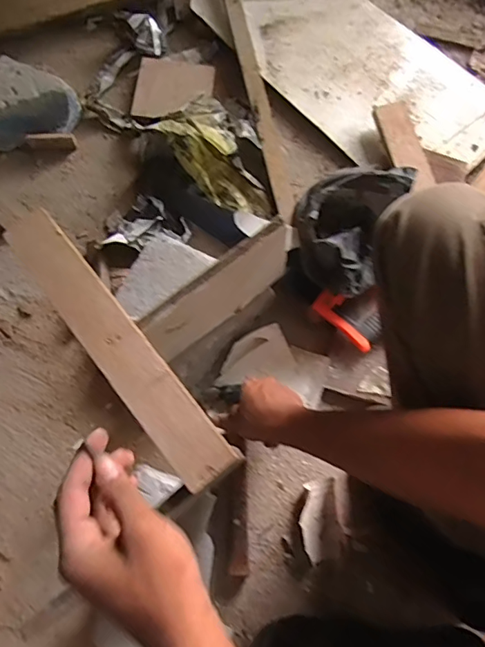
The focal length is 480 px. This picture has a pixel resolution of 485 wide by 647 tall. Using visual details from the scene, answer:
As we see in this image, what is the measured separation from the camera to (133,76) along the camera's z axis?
0.82 m

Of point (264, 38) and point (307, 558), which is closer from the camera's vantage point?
point (307, 558)

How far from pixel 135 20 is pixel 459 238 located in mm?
712

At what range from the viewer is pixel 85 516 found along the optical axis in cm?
30.5

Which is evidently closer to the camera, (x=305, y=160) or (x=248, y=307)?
(x=248, y=307)

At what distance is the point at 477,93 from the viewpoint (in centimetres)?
80.9

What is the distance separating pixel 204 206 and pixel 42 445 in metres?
0.43

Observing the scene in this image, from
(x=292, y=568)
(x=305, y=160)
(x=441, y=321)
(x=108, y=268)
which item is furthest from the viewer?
(x=305, y=160)

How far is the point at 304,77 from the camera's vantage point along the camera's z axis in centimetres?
81.0

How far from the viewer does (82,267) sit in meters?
0.51

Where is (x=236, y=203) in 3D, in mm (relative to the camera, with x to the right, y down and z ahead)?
(-9, -190, 762)

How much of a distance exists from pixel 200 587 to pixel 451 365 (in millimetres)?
247

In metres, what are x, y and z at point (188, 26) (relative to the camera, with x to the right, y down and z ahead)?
(-0.093, -0.518, 0.839)

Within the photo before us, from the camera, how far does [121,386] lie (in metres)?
0.47

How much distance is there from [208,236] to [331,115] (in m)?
0.28

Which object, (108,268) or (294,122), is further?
(294,122)

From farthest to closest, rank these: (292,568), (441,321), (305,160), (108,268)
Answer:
(305,160), (108,268), (292,568), (441,321)

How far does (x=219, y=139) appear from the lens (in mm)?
732

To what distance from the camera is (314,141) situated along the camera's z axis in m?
0.79

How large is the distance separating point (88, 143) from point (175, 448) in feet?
1.89

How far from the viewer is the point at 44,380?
2.293ft

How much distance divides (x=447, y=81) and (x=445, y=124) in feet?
0.28

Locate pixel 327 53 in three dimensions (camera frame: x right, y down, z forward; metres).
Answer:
(0.145, -0.462, 0.823)
